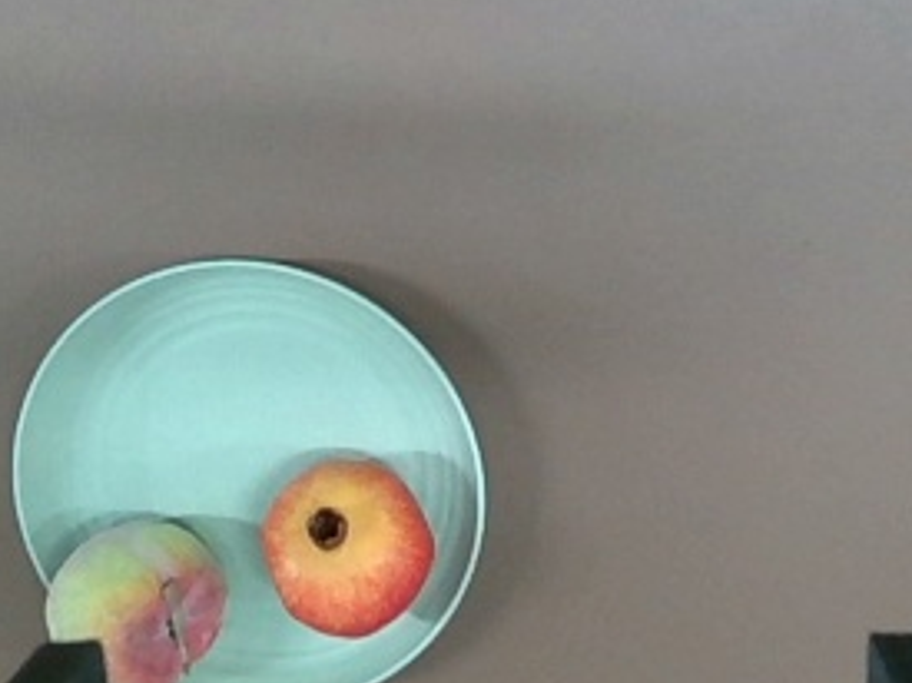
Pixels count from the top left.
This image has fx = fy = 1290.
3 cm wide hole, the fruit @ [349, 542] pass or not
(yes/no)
no
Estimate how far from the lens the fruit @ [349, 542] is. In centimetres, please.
around 55 cm
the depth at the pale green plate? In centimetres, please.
around 61 cm
